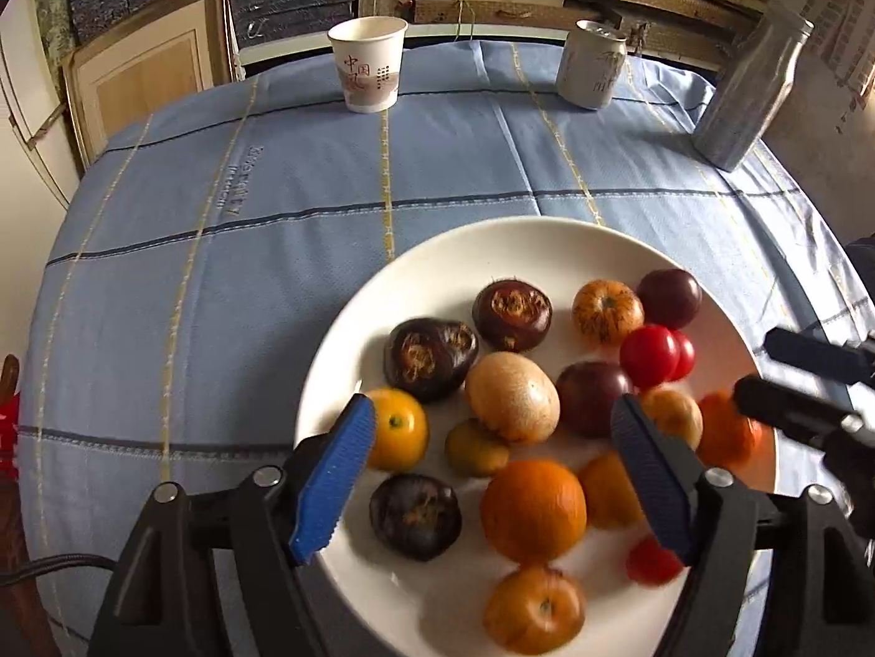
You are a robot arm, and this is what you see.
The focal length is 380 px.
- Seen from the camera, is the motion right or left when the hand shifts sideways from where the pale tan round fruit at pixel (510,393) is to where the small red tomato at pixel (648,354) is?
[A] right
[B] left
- A
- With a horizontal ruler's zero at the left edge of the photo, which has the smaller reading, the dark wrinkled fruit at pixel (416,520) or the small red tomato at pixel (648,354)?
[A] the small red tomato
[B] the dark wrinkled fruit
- B
